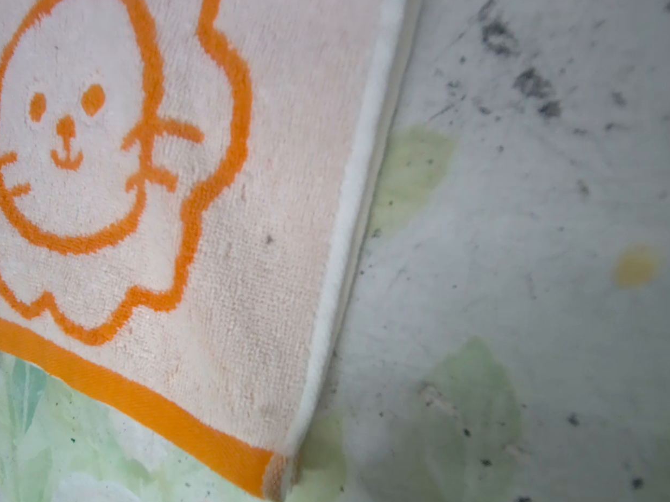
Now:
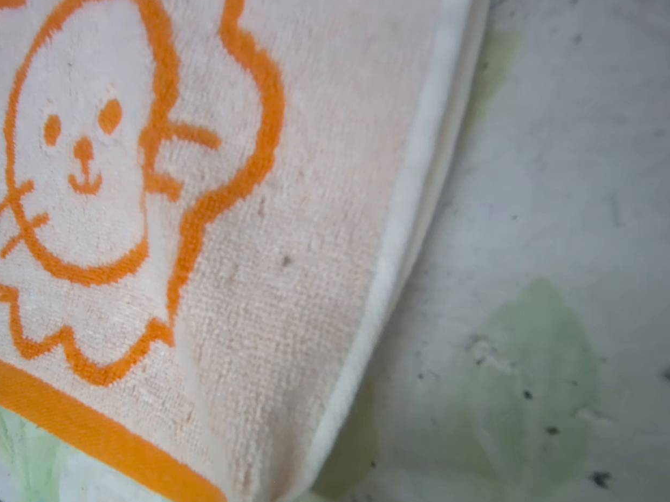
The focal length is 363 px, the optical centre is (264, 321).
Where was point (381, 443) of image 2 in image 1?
[349, 471]
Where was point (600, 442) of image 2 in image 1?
[523, 473]
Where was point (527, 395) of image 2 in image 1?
[466, 433]
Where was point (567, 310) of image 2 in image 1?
[496, 364]
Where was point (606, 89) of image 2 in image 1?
[521, 191]
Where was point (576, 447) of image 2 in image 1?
[505, 476]
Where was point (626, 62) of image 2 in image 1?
[535, 172]
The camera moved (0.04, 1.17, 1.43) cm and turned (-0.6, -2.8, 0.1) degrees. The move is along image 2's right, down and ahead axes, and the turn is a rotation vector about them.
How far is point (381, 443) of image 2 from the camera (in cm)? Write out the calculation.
Match in image 1: (349, 471)
Lens distortion: small, but non-square pixels can throw off triangulation
Depth ≈ 10.0 cm
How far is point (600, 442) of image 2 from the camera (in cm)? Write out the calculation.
Match in image 1: (523, 473)
Lens distortion: small, but non-square pixels can throw off triangulation
Depth ≈ 7.7 cm
